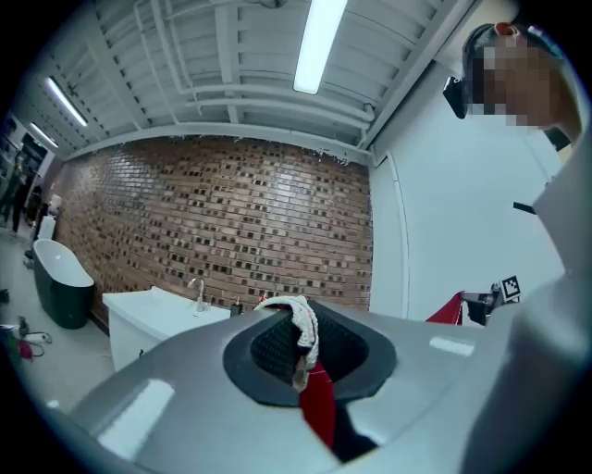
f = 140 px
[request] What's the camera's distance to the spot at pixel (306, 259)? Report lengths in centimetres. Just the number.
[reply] 109.6
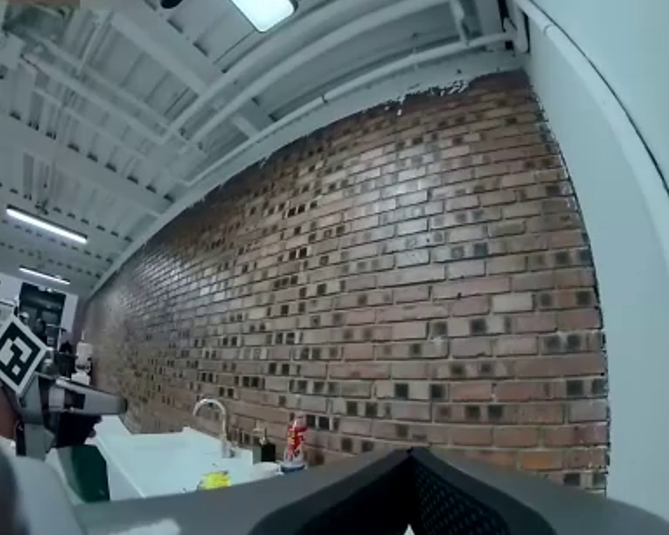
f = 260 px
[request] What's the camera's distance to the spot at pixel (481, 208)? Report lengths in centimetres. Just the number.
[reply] 76.8
